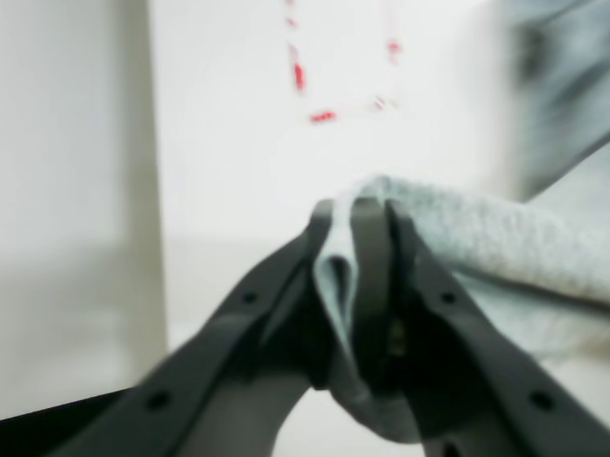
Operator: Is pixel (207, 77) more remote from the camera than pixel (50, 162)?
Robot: no
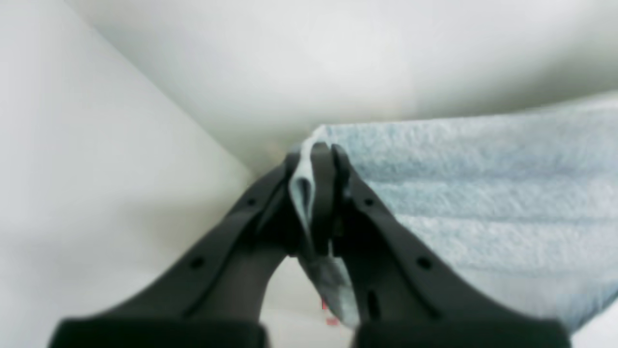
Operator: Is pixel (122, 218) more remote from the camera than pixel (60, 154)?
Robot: yes
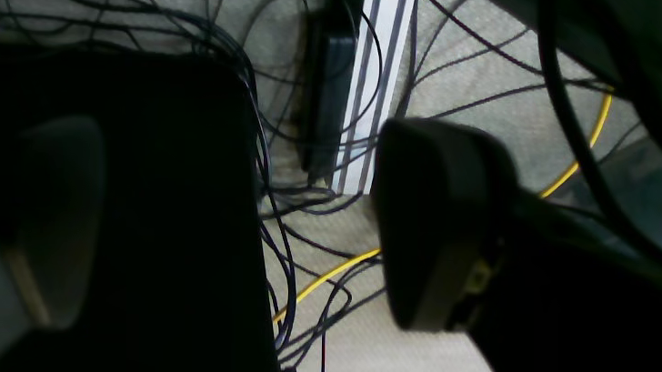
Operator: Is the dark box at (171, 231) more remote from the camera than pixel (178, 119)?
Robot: no
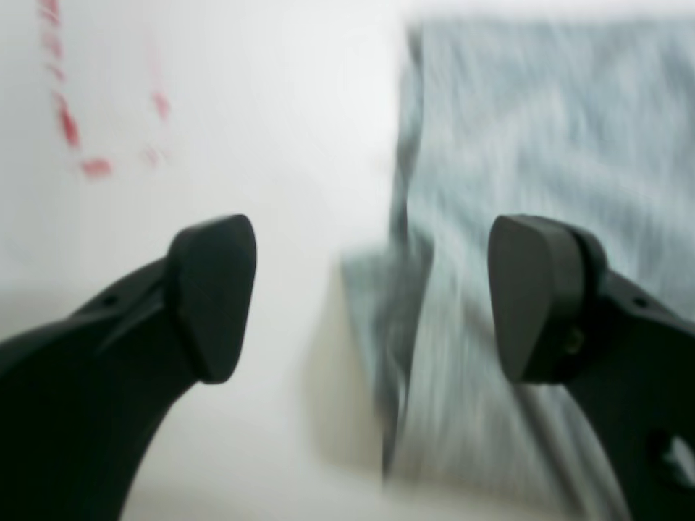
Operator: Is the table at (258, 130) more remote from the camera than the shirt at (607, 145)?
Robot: yes
